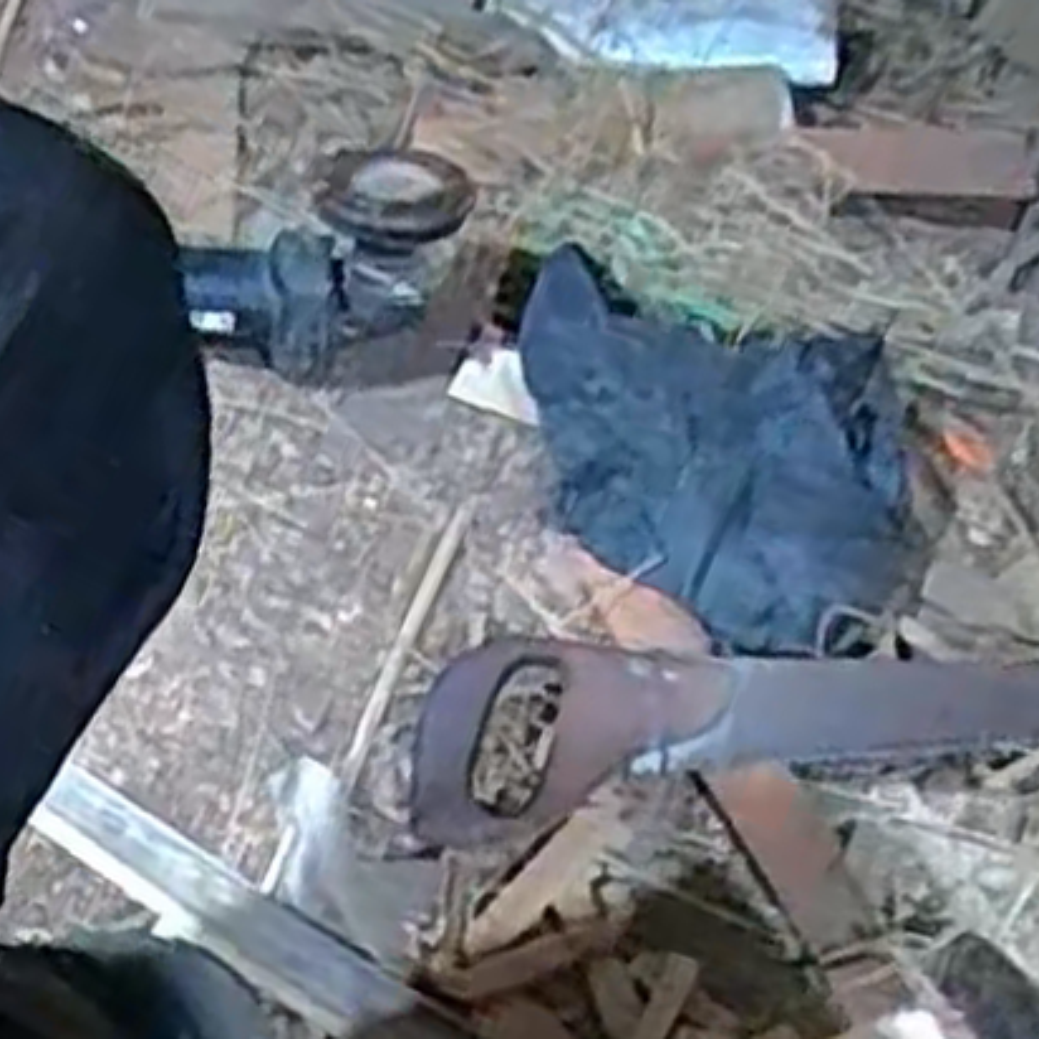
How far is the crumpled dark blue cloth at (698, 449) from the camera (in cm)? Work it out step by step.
Opposite edges: (541, 444), (908, 446)
Physical span ≈ 19.8 cm
Span in pixels = √((908 − 541)² + (446 − 444)²) = 367 px
Focal length ≈ 1780 px
Distance from the camera = focal length × physical span / span in pixels = 1780 × 19.8 / 367 = 96.0 cm
